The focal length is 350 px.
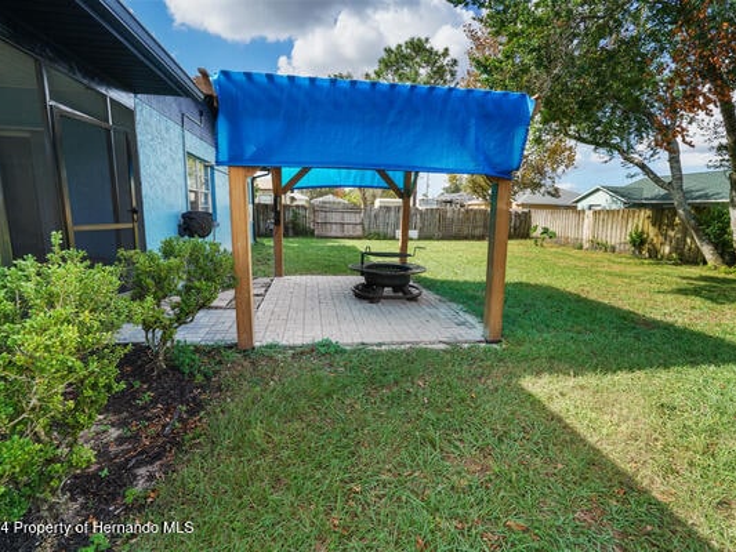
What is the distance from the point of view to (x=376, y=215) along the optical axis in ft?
61.0

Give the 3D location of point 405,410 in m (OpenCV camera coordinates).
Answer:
(0.30, 1.06, 2.75)

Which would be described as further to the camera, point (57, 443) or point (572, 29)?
point (572, 29)

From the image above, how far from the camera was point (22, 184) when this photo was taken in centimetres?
566

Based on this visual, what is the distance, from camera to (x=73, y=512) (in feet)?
5.79

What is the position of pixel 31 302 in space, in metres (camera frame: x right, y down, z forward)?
(-1.64, 0.13, 1.72)

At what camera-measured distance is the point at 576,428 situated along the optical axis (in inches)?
102

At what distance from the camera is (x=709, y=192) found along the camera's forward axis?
19.4 m

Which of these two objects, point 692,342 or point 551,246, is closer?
point 692,342

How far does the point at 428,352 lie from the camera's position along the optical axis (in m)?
3.84

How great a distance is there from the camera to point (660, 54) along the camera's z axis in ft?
22.5

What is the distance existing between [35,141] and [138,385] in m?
4.92

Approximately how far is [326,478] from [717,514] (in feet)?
7.04

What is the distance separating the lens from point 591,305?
6.02m

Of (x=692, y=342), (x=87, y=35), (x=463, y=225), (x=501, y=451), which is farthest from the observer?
(x=463, y=225)

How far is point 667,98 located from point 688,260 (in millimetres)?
6618

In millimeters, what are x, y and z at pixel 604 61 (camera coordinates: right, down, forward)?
(4609, -4182, 6794)

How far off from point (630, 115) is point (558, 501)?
1068cm

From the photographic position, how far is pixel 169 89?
4.86m

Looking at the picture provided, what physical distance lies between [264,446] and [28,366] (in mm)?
1327

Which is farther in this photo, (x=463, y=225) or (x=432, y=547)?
(x=463, y=225)

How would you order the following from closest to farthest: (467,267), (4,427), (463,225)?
(4,427), (467,267), (463,225)

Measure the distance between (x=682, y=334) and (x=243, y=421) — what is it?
555cm
